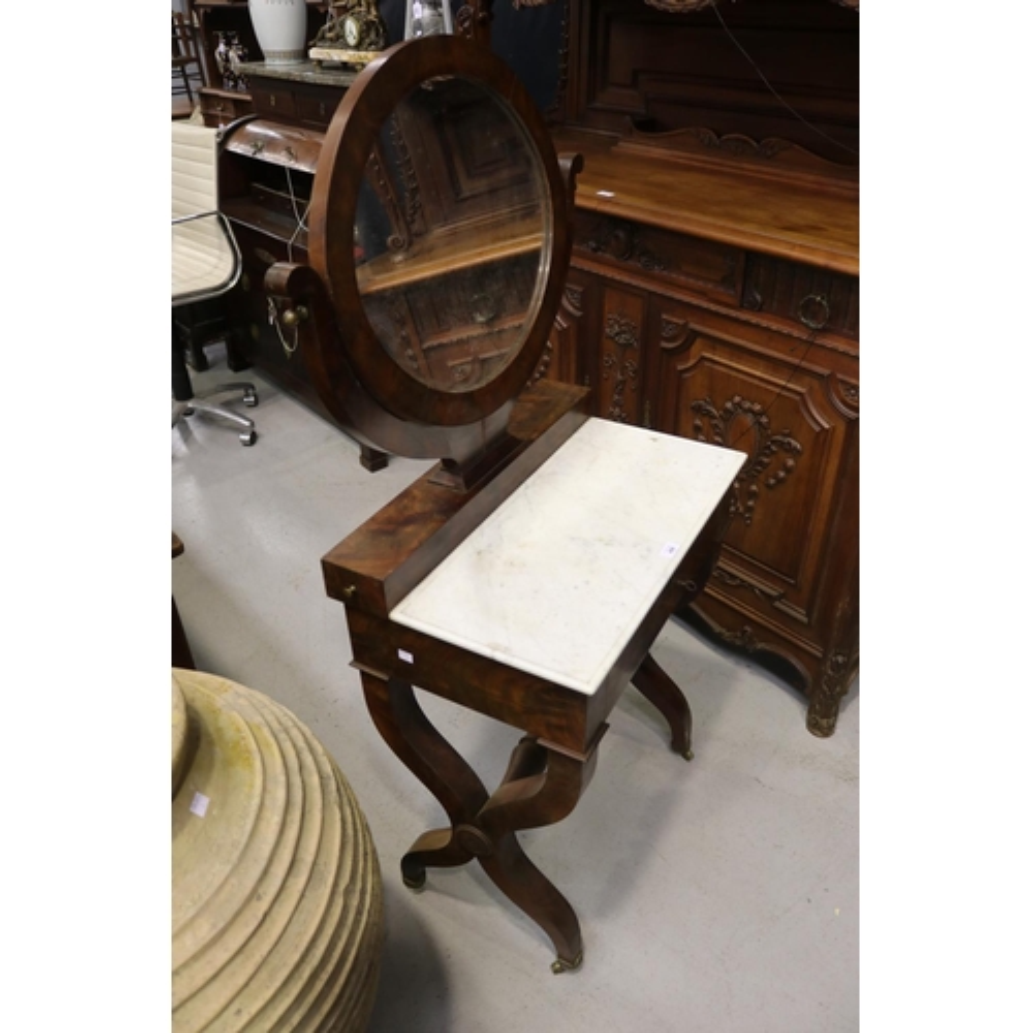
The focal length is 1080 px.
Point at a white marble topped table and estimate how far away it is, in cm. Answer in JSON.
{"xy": [577, 552], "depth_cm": 169.1}
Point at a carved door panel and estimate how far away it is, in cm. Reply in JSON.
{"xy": [775, 445], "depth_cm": 227.9}
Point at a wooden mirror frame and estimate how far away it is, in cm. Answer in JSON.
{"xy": [341, 222], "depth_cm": 137.9}
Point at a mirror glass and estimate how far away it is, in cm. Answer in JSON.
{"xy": [453, 234], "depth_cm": 162.7}
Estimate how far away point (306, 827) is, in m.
1.525
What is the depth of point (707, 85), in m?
2.615
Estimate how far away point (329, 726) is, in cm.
252.8
